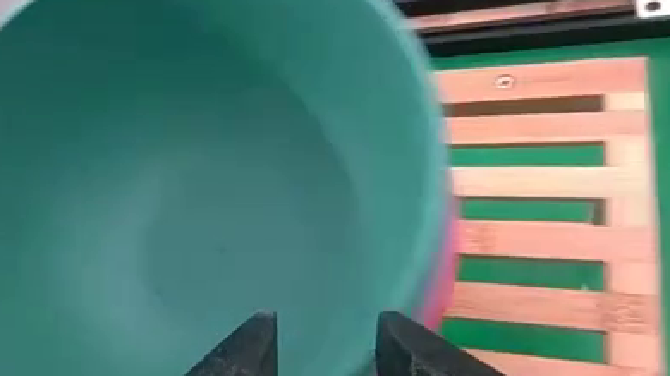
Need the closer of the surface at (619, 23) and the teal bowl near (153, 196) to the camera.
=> the teal bowl near (153, 196)
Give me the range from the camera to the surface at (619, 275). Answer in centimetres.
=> 21.1 centimetres
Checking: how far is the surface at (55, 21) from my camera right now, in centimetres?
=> 16.0 centimetres
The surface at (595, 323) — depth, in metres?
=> 0.205 metres
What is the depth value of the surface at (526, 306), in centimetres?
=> 21.4 centimetres
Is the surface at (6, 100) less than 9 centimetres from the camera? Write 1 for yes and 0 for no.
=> 0
